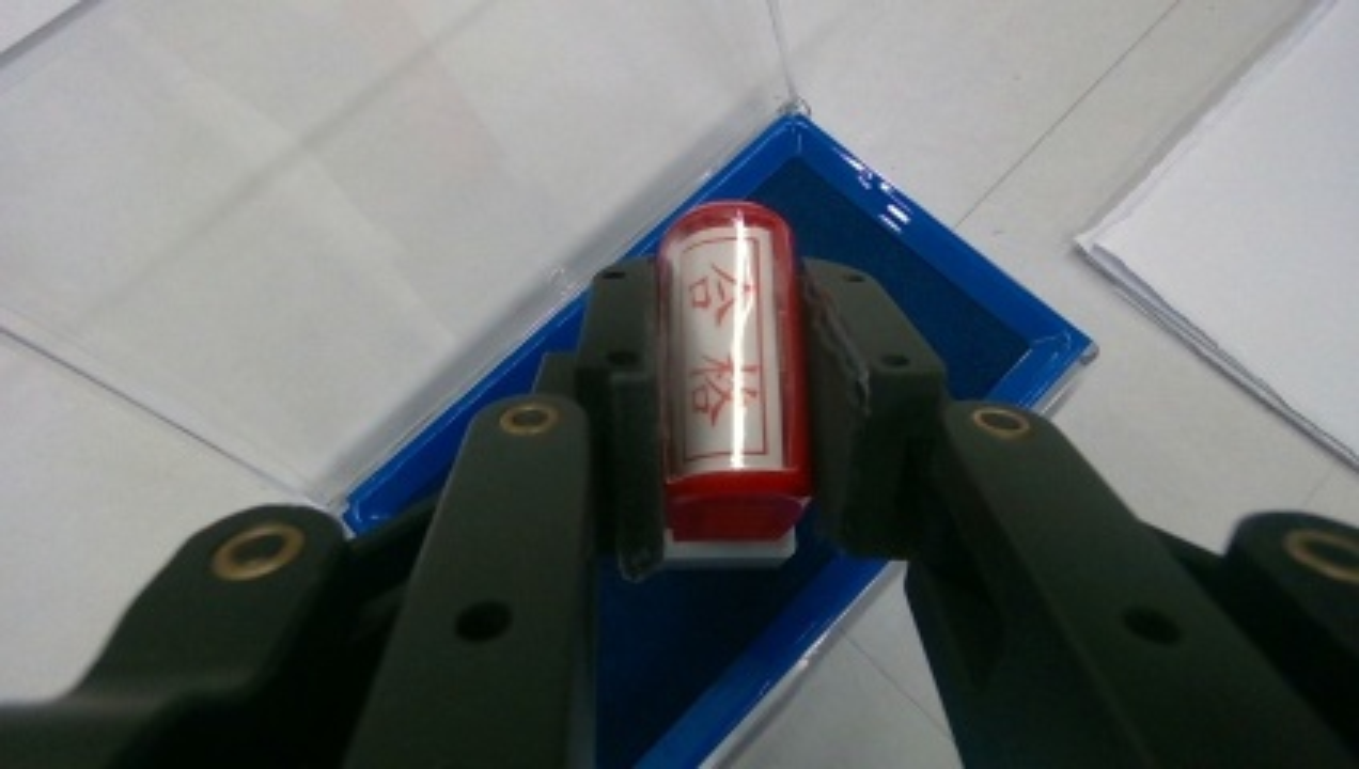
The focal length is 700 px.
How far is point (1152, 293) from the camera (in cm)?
15.4
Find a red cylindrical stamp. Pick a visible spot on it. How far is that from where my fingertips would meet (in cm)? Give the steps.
Where the fingertips would meet: pixel (710, 354), depth ≈ 10.8 cm
Red cylindrical stamp: pixel (732, 379), depth ≈ 10.0 cm
Forward = object depth - fingertip depth = 10.0 - 10.8 = -0.8 cm
Right of the fingertips ≈ 0.3 cm
Down from the fingertips ≈ 0.4 cm
Straight-line distance = √(forward² + right² + down²) = √((-0.8)² + 0.3² + 0.4²) = 0.9 cm
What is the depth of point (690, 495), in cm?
9.8
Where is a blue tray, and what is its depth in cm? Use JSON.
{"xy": [706, 632], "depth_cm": 12.9}
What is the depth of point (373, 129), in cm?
18.7
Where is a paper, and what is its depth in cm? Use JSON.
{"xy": [1229, 241], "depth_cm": 15.7}
